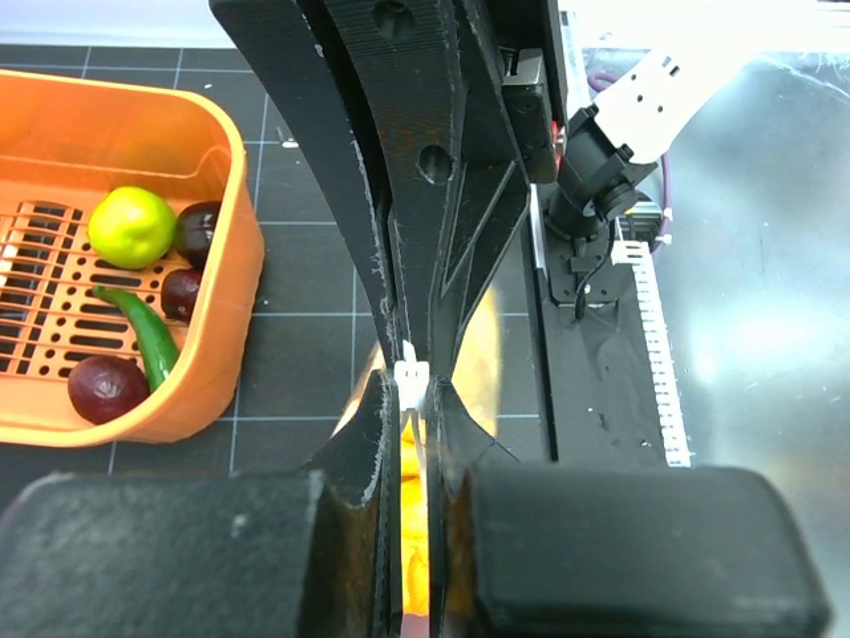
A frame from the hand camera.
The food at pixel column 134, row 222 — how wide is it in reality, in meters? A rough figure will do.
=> about 0.07 m
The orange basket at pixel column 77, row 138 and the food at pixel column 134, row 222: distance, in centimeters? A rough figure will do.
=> about 9 cm
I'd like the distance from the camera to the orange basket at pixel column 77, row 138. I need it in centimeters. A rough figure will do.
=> about 46 cm
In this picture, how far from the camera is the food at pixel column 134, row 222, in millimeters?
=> about 450 mm
